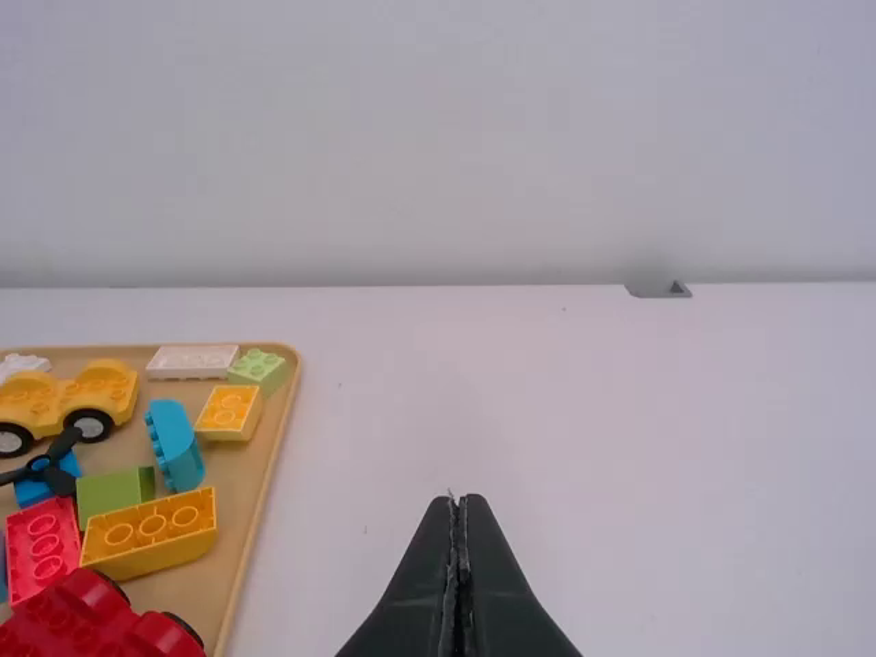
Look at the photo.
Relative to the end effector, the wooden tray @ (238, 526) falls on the left.
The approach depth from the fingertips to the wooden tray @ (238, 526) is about 0.157 meters.
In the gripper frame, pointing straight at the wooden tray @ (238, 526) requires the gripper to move down.
